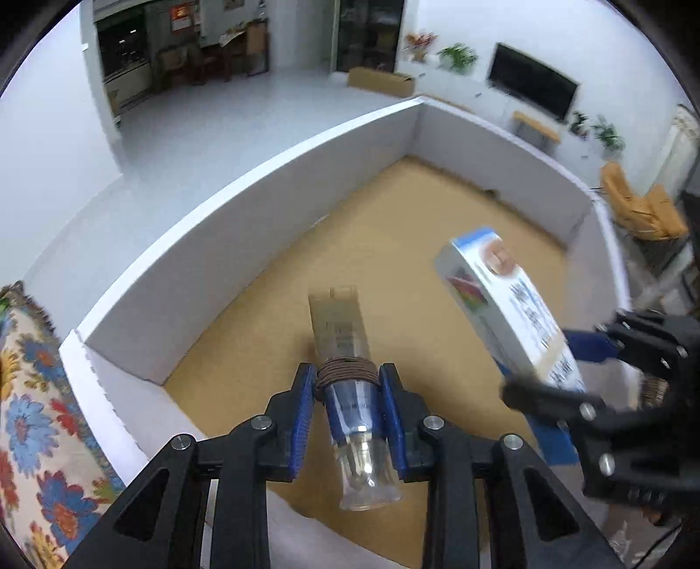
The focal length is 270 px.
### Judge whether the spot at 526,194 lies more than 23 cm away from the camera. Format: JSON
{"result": true}

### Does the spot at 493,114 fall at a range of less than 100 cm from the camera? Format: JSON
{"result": false}

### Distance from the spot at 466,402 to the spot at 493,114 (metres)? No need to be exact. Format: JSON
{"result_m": 2.86}

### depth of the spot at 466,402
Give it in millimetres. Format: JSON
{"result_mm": 194}

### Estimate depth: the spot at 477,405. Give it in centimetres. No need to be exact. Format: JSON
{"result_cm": 19}

